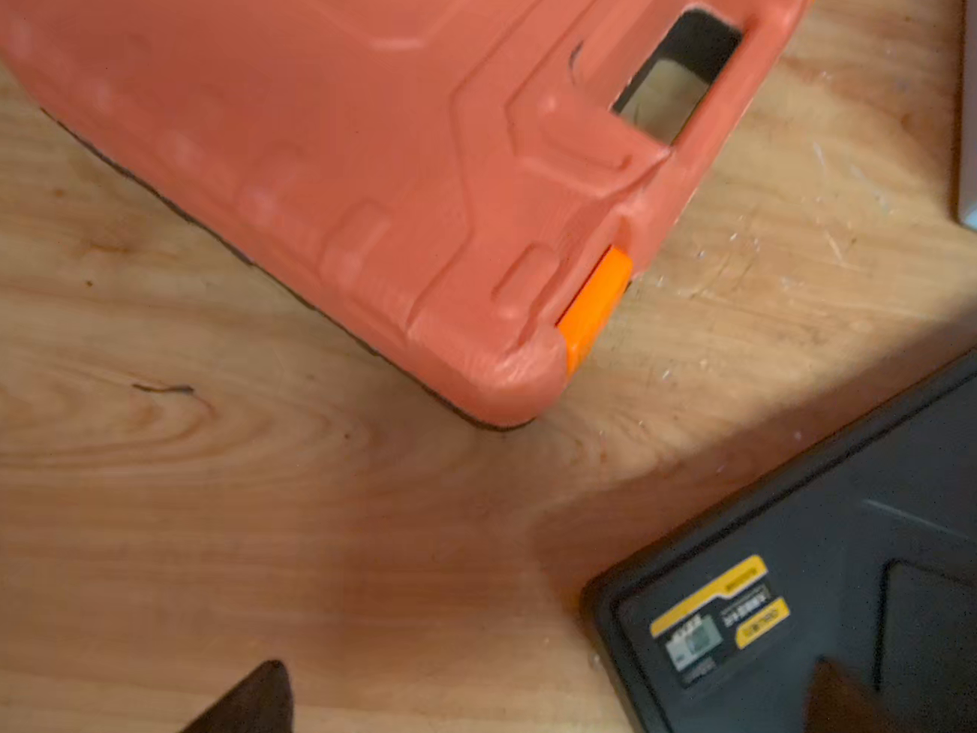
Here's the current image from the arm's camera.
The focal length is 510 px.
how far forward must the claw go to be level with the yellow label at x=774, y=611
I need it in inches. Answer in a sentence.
Along the tool axis, the yellow label at x=774, y=611 sits beyond the tool tip by 1.6 inches.
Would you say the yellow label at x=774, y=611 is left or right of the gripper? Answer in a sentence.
With respect to the fingers, the yellow label at x=774, y=611 is located on the right.
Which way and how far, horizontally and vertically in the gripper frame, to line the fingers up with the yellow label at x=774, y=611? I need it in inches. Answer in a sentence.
To center the yellow label at x=774, y=611 on the tool axis, the gripper moves 2.6 inches to the right and 1.1 inches down.
